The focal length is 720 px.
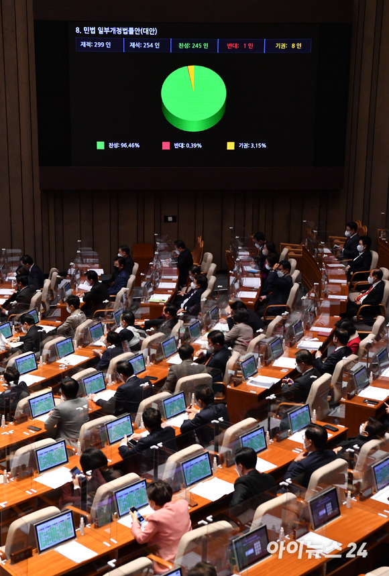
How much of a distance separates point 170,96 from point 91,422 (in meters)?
8.34

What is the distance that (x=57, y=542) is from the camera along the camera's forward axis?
4699 mm

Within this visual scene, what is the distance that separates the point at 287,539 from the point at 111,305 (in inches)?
242

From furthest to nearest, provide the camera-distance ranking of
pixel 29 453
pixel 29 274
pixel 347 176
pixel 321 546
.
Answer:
pixel 347 176 > pixel 29 274 > pixel 29 453 > pixel 321 546

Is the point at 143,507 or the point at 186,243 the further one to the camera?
the point at 186,243

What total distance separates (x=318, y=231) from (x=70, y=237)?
15.8 feet

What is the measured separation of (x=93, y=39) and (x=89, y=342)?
6402 mm

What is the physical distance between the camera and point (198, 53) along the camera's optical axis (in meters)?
12.9

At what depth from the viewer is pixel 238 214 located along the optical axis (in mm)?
14234

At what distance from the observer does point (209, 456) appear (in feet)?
18.5

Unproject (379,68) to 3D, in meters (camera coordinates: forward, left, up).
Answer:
(13.65, -3.50, 4.15)

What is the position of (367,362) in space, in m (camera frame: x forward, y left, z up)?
(7.34, -1.76, -0.76)

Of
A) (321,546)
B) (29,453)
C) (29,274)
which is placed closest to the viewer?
(321,546)

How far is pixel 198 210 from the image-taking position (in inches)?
559

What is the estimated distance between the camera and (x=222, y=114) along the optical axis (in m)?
13.1

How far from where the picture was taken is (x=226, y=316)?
31.4 feet

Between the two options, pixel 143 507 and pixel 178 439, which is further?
pixel 178 439

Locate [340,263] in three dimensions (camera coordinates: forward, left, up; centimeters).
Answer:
(1122, -227, 38)

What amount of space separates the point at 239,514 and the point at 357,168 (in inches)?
417

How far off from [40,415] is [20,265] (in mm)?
5538

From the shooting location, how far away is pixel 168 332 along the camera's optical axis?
872cm

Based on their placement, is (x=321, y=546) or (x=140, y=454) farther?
(x=140, y=454)

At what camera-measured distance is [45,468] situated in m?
5.75
